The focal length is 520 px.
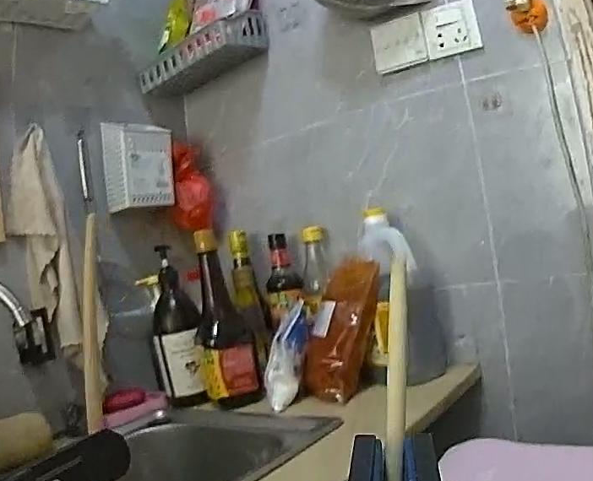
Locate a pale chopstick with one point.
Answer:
[394,427]

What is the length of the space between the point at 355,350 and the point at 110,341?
1.401 feet

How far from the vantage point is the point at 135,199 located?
34.29 inches

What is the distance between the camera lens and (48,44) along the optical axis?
0.83 metres

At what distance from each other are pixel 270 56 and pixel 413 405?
661 mm

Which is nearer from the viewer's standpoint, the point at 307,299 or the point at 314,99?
the point at 307,299

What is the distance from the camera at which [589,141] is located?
61.4cm

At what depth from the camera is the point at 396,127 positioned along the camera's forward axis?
781 millimetres

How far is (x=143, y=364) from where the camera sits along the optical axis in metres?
0.88

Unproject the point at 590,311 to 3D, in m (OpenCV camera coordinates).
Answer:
(0.398, 0.090, 0.623)

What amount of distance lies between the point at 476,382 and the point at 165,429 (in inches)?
18.77

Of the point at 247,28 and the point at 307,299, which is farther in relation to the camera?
the point at 247,28

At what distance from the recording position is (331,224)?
865 millimetres

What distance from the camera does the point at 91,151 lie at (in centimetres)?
88.4

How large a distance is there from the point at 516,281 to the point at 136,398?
62.5cm

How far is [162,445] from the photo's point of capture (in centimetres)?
72.3

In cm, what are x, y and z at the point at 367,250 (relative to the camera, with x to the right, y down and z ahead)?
(10.1, 1.4, 74.6)

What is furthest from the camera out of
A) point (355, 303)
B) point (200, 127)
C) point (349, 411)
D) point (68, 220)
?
point (200, 127)
